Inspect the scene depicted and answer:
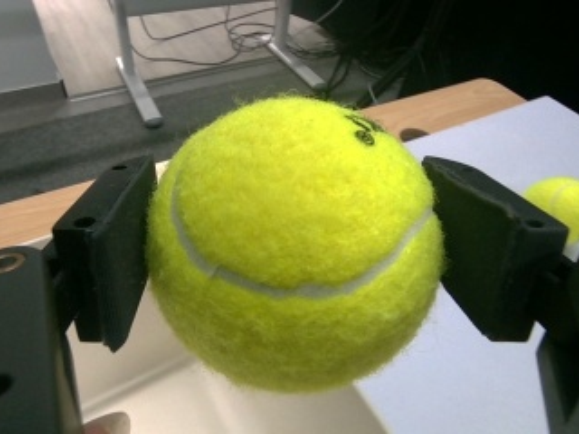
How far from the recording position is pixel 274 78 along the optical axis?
187.6cm

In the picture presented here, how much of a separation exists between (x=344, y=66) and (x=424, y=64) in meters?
0.580

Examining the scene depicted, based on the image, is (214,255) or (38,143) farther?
(38,143)

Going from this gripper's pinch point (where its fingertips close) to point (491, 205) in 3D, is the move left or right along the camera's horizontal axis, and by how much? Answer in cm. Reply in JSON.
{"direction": "right", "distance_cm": 4.3}

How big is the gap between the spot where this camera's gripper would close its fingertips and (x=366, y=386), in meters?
0.228

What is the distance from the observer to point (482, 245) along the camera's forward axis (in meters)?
0.084

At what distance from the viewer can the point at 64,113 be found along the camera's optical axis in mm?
1488

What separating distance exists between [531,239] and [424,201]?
0.071ft

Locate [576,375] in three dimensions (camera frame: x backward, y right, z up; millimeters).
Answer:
(-70, 49, -27)

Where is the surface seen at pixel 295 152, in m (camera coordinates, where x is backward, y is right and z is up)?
(-0.063, 0.001, 0.010)

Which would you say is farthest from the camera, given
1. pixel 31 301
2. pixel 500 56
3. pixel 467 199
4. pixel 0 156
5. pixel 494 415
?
pixel 500 56

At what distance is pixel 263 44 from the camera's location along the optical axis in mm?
2084

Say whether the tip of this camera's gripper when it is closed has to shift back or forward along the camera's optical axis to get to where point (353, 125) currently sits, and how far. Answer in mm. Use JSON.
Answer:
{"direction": "back", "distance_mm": 39}

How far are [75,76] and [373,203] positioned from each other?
196.1 centimetres

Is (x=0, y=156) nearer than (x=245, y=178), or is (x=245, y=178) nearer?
(x=245, y=178)

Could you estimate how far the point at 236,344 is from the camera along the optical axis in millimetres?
64

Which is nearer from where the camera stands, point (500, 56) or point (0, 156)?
point (0, 156)

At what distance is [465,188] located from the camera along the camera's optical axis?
0.291 ft

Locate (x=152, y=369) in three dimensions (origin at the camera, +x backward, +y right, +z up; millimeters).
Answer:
(-266, -95, -106)

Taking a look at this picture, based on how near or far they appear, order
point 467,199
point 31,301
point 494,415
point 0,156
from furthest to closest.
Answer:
point 0,156 → point 494,415 → point 467,199 → point 31,301

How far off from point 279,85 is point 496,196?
186.2cm

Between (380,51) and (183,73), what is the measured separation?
0.921 metres

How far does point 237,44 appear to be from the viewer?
2.070 metres

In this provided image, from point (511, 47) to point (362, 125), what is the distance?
5.177 feet

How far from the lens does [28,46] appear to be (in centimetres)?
135.2

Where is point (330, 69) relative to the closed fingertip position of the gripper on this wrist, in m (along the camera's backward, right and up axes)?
(-1.889, 0.204, 0.740)

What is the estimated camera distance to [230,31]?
2.154 meters
